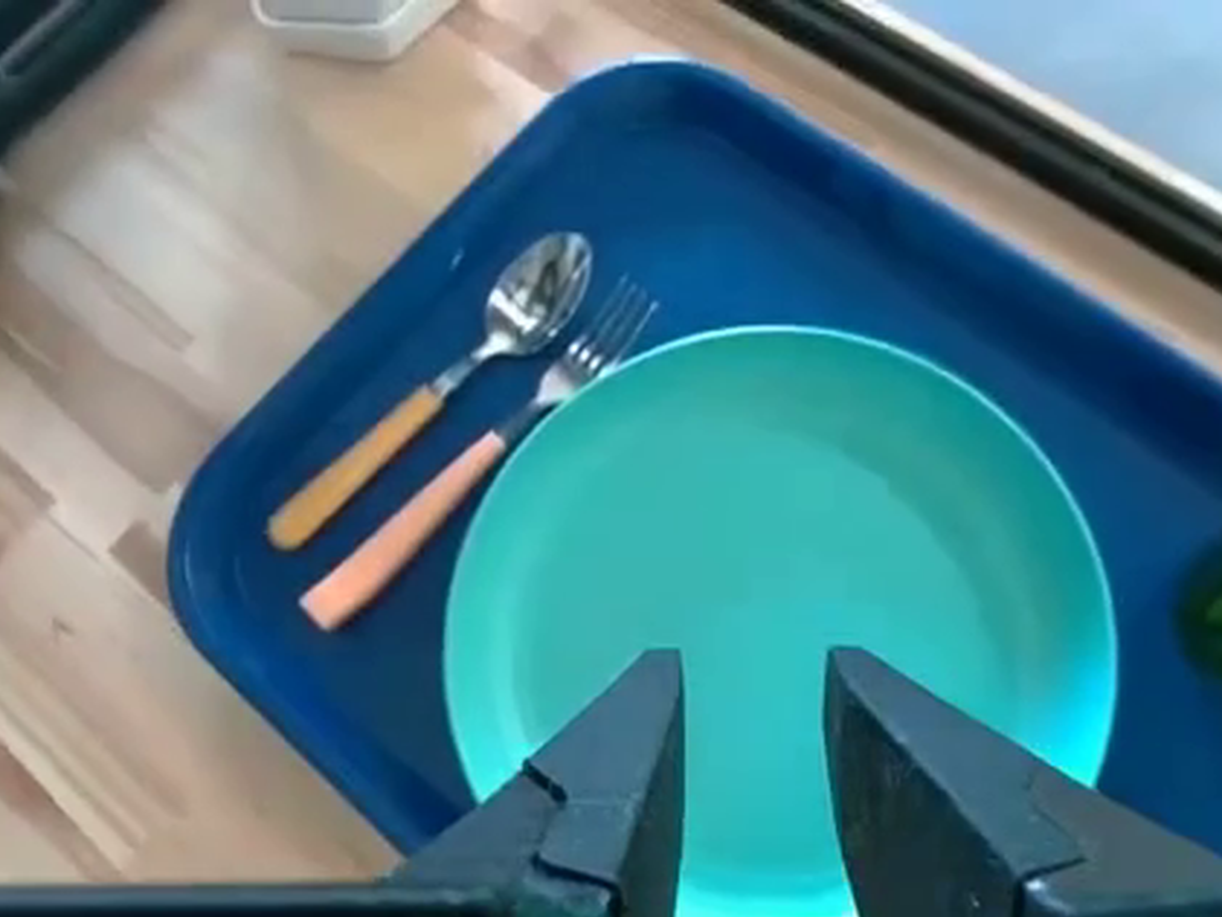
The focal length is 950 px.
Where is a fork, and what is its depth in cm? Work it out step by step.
Pixel: (407, 532)
Opposite edges: (315, 623), (645, 296)
Size in pixels = sqrt((645 - 315)**2 + (623 - 296)**2) = 465 px
True size ~ 20.7 cm
Depth = focal length * true size / size in pixels = 950 * 20.7 / 465 = 42.3 cm
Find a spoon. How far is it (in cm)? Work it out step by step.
Pixel: (535, 294)
Opposite edges: (305, 542), (588, 242)
Size in pixels = sqrt((588 - 305)**2 + (542 - 242)**2) = 412 px
True size ~ 18.8 cm
Depth = focal length * true size / size in pixels = 950 * 18.8 / 412 = 43.3 cm
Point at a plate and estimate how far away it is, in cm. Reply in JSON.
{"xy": [782, 503], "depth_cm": 40.0}
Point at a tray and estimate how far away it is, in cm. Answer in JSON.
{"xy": [730, 204], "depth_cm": 44.9}
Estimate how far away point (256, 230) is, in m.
0.478
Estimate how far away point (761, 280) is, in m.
0.437
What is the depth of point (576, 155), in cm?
46.1
